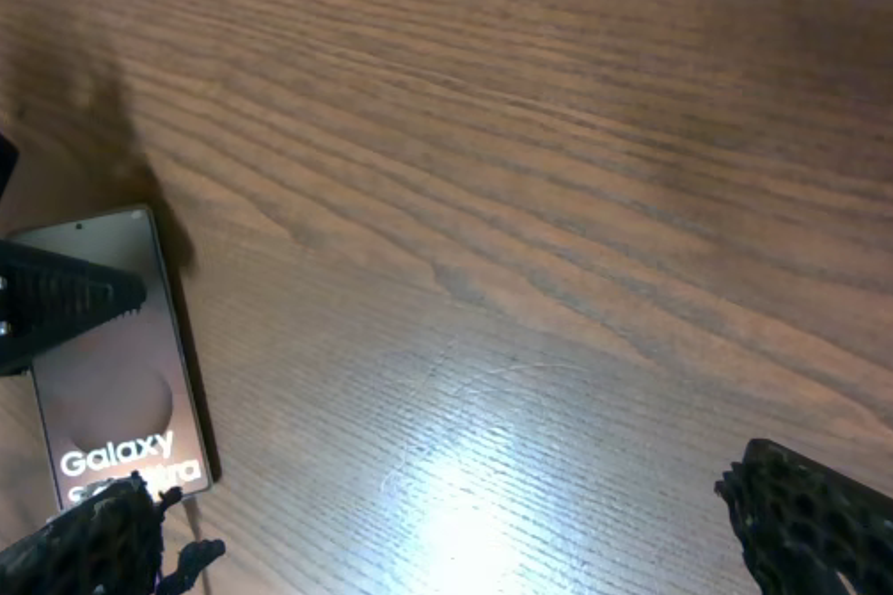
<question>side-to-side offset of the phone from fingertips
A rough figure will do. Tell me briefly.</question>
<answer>Best guess: 18 cm to the left.</answer>
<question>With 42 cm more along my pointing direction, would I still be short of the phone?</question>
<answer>nope</answer>
